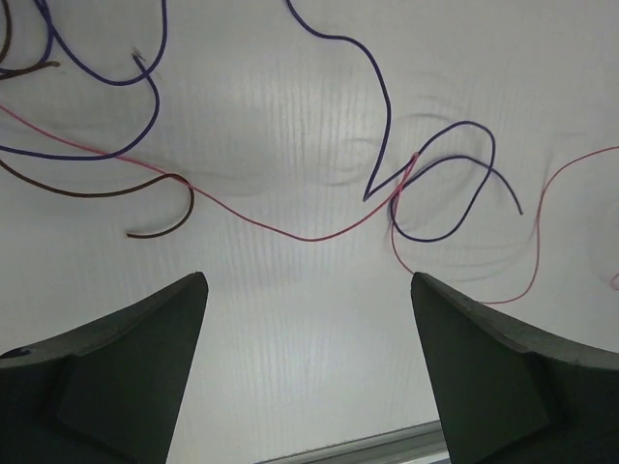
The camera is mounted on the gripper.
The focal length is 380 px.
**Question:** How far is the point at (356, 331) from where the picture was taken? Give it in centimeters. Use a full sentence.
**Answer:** From the viewpoint of this photo, the point at (356, 331) is 25.8 centimeters away.

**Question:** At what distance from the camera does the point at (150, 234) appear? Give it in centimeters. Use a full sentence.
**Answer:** Relative to the camera, the point at (150, 234) sits at a depth of 19.6 centimeters.

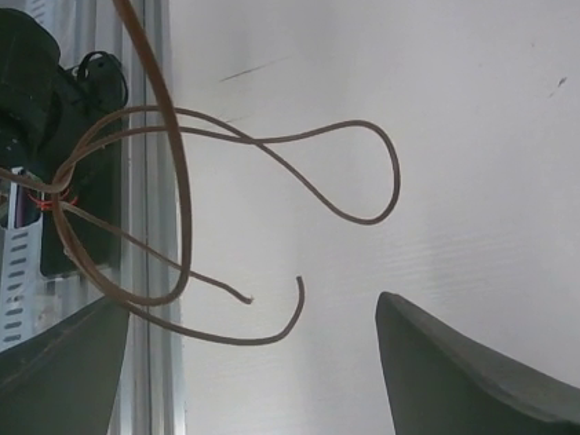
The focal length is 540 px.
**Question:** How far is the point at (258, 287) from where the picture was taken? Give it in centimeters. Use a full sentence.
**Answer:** From the viewpoint of this photo, the point at (258, 287) is 35.9 centimeters away.

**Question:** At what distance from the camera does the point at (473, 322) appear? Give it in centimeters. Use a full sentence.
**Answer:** Relative to the camera, the point at (473, 322) sits at a depth of 31.1 centimeters.

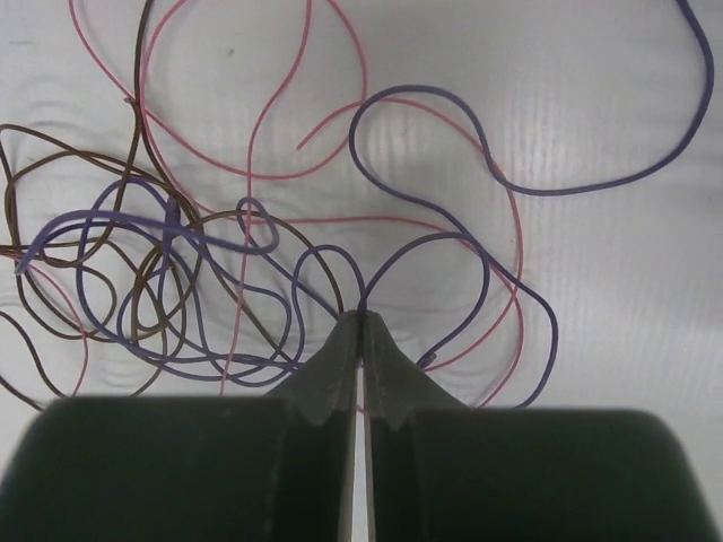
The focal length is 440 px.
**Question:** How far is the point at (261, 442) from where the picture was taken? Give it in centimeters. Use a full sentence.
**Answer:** From the viewpoint of this photo, the point at (261, 442) is 3.1 centimeters away.

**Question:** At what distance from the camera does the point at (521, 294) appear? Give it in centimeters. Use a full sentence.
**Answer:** Relative to the camera, the point at (521, 294) sits at a depth of 16.3 centimeters.

